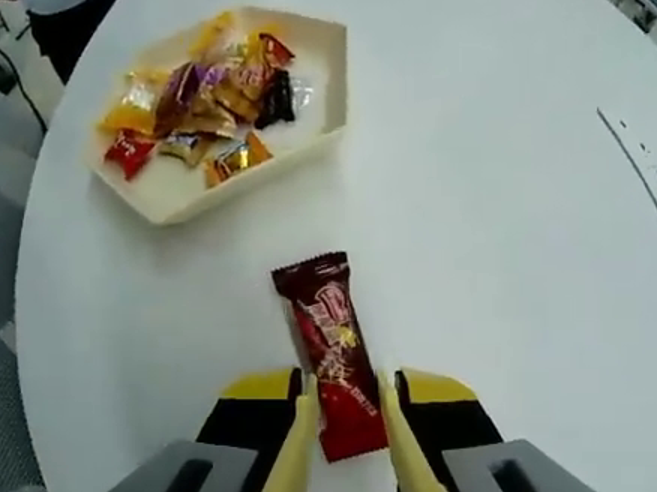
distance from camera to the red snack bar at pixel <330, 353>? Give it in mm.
About 141 mm.

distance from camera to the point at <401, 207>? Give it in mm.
About 181 mm.

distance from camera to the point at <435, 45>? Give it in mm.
About 243 mm.

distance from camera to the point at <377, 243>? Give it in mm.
About 173 mm.

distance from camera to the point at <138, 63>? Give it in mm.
About 216 mm.

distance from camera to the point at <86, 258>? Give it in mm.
About 180 mm.

